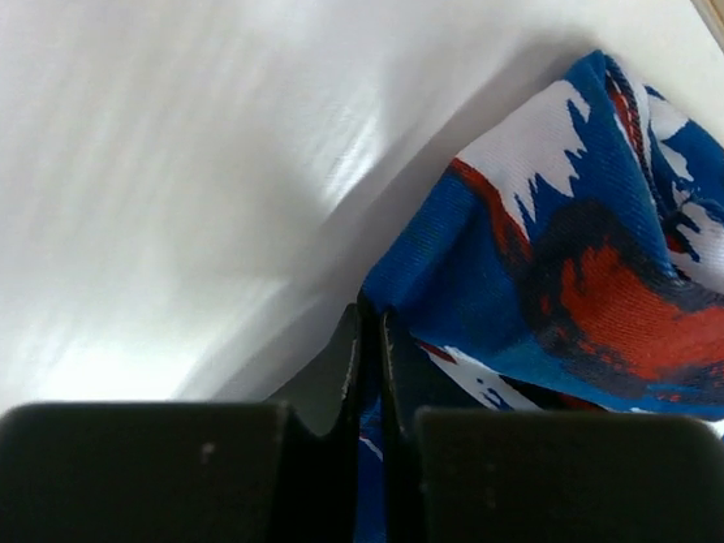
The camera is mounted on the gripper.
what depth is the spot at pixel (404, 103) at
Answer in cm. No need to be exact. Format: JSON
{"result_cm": 14}
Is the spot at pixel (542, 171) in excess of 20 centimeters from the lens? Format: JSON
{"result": false}
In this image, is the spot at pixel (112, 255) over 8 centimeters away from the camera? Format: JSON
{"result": true}
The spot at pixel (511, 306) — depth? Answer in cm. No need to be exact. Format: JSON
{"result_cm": 12}
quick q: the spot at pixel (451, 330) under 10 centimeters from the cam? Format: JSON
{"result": false}
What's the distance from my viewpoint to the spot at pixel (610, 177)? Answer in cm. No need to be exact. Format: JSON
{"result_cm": 12}
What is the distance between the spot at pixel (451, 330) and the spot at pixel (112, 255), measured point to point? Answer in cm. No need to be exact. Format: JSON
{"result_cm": 9}
